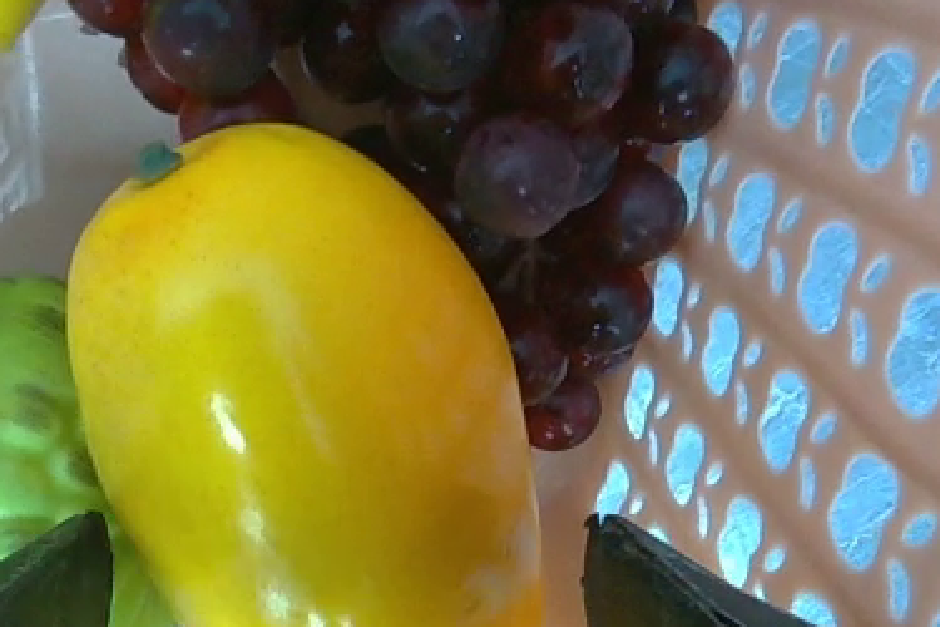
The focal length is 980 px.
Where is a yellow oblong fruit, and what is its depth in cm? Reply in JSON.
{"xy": [292, 362], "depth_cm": 12.7}
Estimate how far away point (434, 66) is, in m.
0.136
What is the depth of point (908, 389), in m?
0.115
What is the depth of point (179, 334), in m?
0.129
